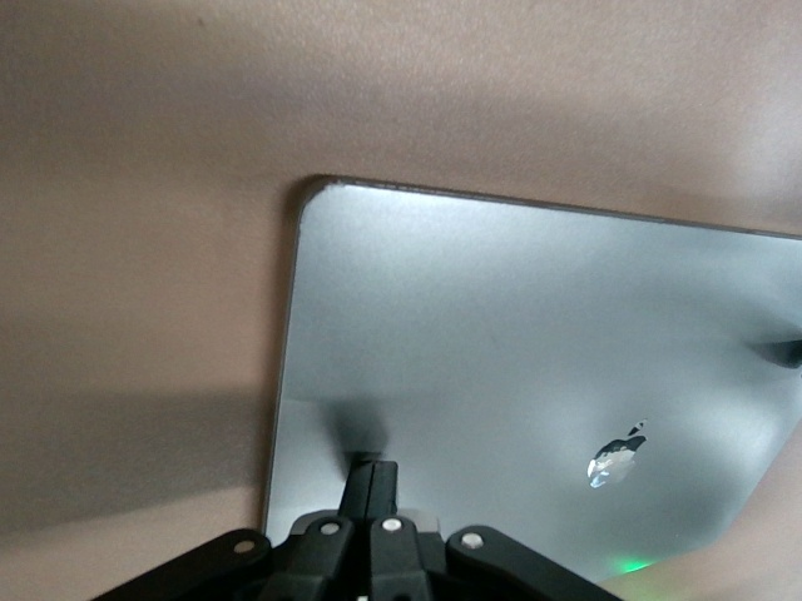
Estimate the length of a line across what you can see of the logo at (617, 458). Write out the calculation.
Physical size ≈ 3.3 cm
Opposite edges: (588, 479), (645, 440)
Size in the image = sqrt((645 - 588)^2 + (479 - 440)^2) = 69 px
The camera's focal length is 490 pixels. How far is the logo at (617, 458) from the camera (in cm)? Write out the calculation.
Depth = focal length * physical size / size in the image = 490 * 3.3 / 69 = 23.4 cm
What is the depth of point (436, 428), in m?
0.174
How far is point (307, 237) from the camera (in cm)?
12.7
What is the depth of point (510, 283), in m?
0.156
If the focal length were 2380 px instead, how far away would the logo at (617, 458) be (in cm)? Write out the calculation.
Depth = focal length * physical size / size in the image = 2380 * 3.3 / 69 = 113.8 cm
